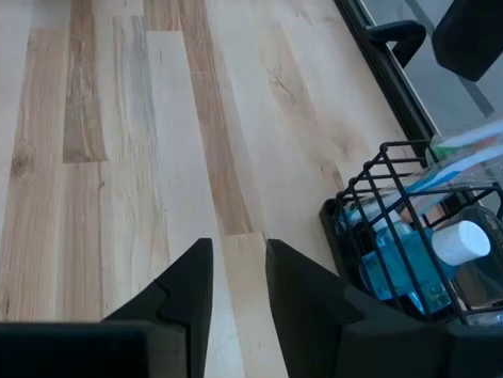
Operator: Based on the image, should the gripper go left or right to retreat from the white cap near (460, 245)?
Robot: left
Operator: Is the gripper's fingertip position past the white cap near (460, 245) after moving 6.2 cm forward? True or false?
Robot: false
